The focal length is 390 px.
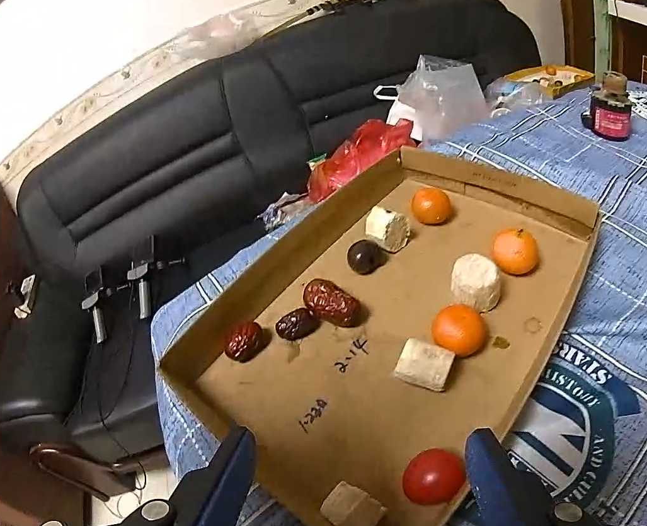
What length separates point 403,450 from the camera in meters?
0.197

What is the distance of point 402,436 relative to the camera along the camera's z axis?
0.667 ft

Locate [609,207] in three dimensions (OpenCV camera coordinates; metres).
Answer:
(0.271, -0.067, 0.298)

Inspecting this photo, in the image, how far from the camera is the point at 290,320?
10.53 inches

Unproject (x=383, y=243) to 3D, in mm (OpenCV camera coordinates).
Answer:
(47, -16, 303)

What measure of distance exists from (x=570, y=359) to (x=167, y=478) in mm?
1169

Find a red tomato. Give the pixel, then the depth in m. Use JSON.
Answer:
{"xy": [433, 477], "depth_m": 0.161}

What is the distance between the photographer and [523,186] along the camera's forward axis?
0.297 metres

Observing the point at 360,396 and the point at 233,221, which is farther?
the point at 233,221

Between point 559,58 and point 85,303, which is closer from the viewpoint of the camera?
point 85,303

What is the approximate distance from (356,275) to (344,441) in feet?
0.444

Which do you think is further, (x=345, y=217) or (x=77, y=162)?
(x=77, y=162)

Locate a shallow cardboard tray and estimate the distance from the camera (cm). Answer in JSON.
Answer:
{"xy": [548, 310], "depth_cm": 24.0}

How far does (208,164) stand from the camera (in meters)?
1.073

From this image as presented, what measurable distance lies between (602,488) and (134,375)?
917 millimetres

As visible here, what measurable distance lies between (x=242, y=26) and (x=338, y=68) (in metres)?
0.314

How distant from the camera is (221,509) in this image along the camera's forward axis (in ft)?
0.243

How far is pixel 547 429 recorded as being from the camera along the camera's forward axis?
0.594 ft

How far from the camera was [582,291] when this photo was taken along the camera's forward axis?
0.244 m
